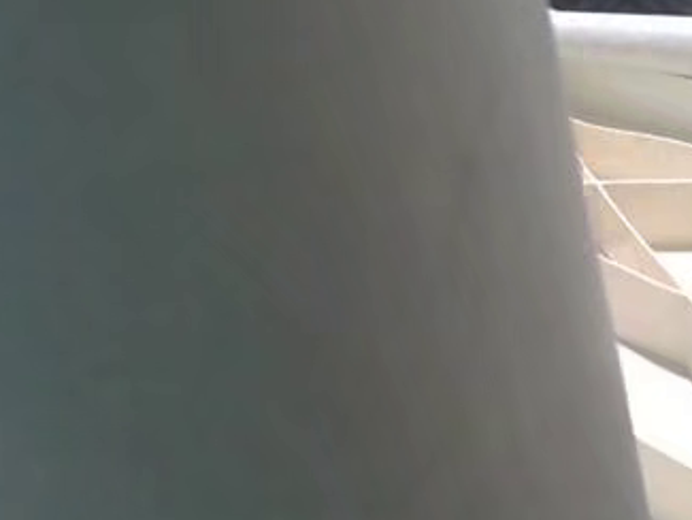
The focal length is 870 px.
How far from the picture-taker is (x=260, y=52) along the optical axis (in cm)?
4.7

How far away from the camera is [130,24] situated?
0.167 feet

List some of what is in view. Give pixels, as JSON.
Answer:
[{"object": "leg", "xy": [235, 278]}]

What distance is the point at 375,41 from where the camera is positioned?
0.046 m

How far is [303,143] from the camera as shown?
0.154 feet

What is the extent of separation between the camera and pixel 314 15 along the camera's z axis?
4.5 centimetres

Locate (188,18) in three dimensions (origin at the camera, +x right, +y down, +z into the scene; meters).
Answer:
(-0.008, -0.013, 0.048)

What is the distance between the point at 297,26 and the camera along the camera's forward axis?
45 mm

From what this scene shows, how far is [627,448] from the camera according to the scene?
64 millimetres

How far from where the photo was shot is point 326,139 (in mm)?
46
